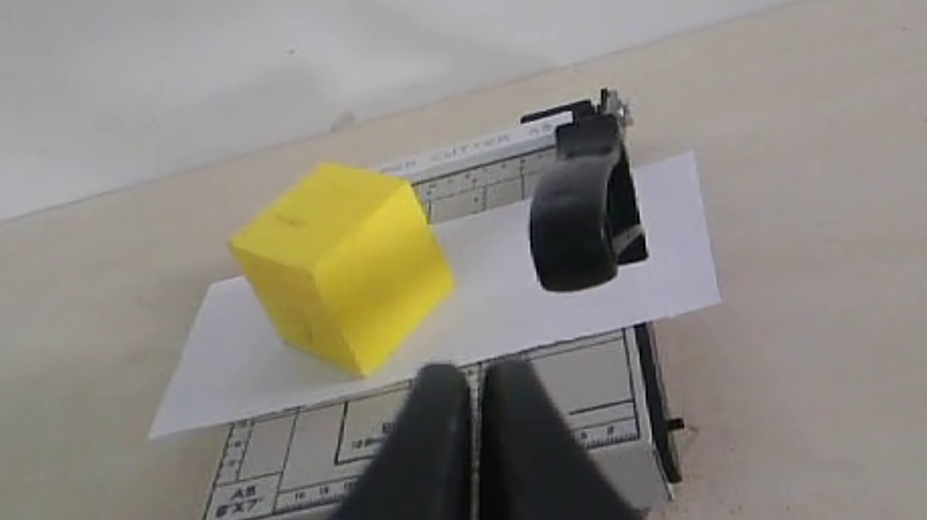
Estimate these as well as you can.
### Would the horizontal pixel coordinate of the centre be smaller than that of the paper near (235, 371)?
no

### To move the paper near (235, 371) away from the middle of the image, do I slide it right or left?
left

